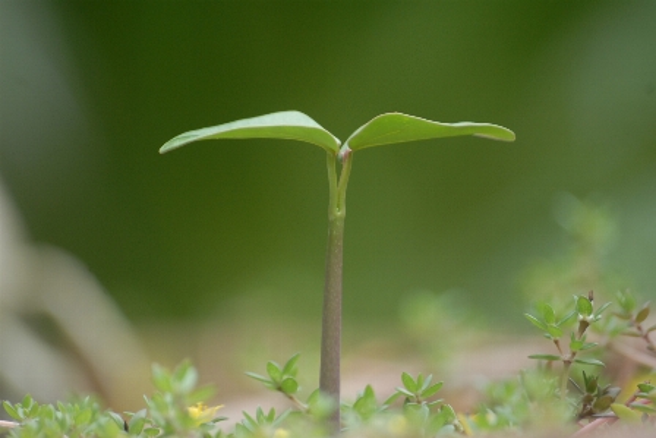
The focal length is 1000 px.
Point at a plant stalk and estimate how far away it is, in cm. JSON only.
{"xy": [334, 283], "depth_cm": 20.2}
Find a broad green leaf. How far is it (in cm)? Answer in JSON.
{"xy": [262, 131], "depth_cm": 19.0}
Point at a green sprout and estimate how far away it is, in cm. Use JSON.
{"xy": [338, 188], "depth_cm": 20.9}
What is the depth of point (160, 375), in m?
0.17
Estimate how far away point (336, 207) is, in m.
0.21
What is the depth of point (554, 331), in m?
0.22
